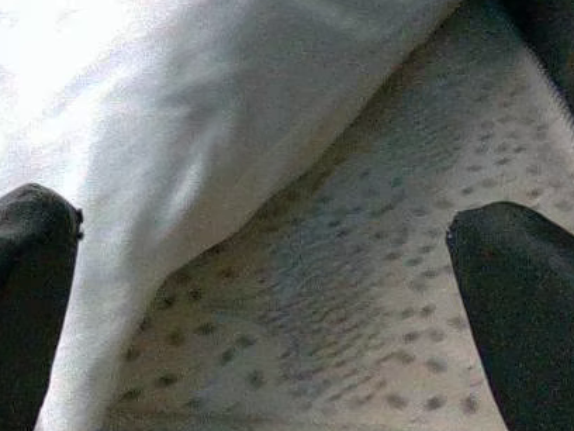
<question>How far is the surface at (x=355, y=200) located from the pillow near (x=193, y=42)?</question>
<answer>About 173 millimeters apart.</answer>
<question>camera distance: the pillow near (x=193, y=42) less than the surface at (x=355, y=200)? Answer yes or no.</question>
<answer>Yes</answer>
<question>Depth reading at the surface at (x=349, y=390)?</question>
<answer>Its depth is about 275 millimeters.</answer>
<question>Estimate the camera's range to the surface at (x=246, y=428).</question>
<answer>Approximately 258 millimeters.</answer>
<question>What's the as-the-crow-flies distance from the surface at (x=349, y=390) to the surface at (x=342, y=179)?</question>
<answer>Somewhere around 130 millimeters.</answer>
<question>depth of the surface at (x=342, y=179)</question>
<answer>Roughly 354 millimeters.</answer>
